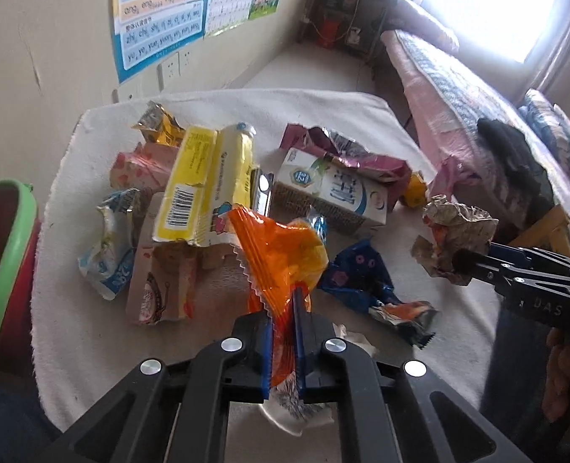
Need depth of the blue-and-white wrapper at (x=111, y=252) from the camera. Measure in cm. 16.8 cm
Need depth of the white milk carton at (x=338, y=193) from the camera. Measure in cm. 23.4 cm
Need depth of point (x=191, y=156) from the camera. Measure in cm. 19.3 cm
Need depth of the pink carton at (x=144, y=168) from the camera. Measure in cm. 20.7 cm
